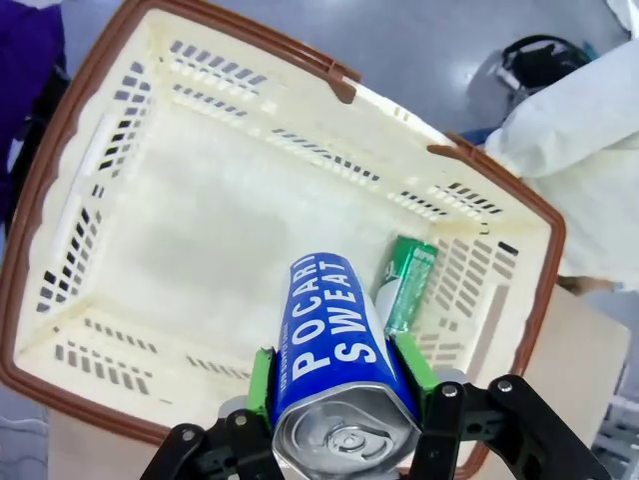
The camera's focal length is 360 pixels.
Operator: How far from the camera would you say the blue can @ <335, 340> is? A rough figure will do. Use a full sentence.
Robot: The distance between the lens and the blue can @ <335, 340> is 0.12 metres.
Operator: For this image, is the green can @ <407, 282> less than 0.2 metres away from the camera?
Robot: nope
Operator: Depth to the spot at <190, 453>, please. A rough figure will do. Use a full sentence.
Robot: Looking through the camera, the spot at <190, 453> is about 0.09 metres away.
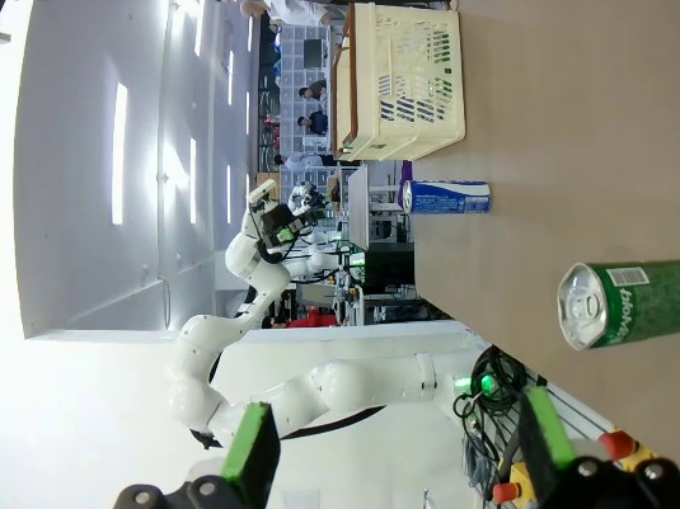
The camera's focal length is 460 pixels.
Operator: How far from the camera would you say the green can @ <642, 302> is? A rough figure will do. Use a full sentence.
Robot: The distance between the lens and the green can @ <642, 302> is 0.24 metres.
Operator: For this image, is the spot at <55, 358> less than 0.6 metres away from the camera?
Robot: nope
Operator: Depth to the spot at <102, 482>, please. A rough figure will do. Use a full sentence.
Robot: Looking through the camera, the spot at <102, 482> is about 1.41 metres away.
